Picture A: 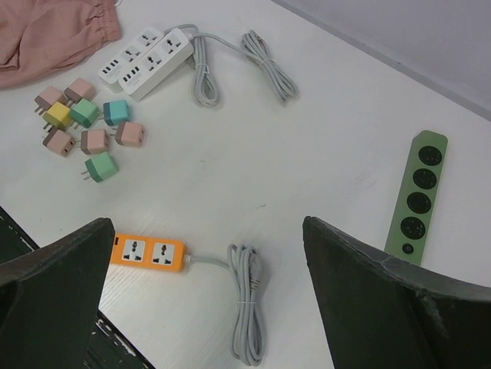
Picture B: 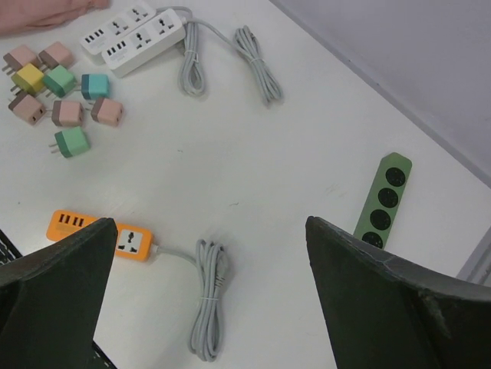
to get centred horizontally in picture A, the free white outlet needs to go right.
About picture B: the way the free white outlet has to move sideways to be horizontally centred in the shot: right.
